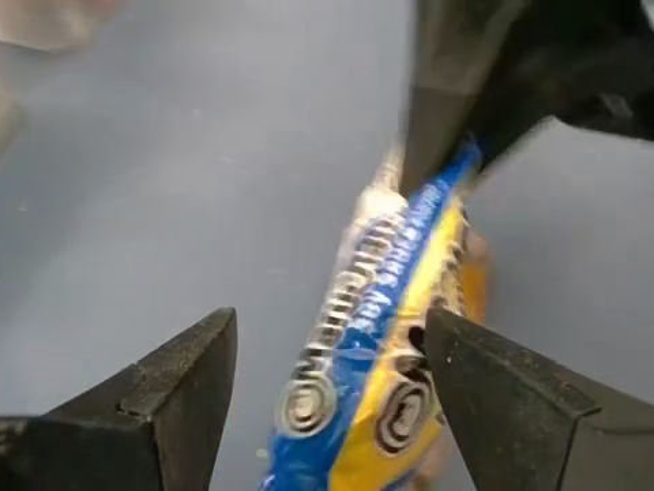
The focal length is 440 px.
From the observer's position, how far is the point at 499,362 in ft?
0.254

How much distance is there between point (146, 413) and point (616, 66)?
164 mm

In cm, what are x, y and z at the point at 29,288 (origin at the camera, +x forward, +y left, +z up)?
(22.6, 16.2, -2.3)

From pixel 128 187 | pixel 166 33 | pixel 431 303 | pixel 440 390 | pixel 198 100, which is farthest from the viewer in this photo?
pixel 166 33

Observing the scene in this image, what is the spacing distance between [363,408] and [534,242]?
170 millimetres

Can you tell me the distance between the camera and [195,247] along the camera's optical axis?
23.8 centimetres

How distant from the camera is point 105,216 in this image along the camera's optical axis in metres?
0.248

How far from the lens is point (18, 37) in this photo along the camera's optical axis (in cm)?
30.1

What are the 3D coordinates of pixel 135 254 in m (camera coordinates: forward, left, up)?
(0.236, 0.106, -0.005)

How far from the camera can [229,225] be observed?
0.245m

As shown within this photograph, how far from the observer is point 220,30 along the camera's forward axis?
0.327 m

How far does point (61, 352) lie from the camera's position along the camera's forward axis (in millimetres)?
210

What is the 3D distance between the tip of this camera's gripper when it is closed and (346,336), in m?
0.012

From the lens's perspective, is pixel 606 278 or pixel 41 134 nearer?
pixel 606 278

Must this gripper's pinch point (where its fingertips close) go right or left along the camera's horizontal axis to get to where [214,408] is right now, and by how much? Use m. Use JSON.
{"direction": "left", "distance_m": 0.023}

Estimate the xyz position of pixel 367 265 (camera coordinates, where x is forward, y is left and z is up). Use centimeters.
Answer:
(13.2, -1.2, -0.6)

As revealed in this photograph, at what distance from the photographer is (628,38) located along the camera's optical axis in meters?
0.143

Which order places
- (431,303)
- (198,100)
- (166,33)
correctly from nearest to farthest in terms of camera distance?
(431,303)
(198,100)
(166,33)

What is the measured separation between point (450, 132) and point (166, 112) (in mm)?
213

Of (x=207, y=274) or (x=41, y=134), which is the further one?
(x=41, y=134)

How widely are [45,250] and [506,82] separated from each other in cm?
24.1

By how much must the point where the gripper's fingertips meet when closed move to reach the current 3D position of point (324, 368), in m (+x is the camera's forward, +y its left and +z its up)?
(0.008, 0.002, -0.013)

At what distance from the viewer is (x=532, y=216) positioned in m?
0.249

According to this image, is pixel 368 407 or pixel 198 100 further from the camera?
pixel 198 100

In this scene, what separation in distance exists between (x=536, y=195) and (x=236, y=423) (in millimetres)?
200

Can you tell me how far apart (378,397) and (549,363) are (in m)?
0.047

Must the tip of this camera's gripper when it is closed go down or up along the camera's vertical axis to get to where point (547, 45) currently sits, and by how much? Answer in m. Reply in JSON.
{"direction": "up", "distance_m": 0.080}
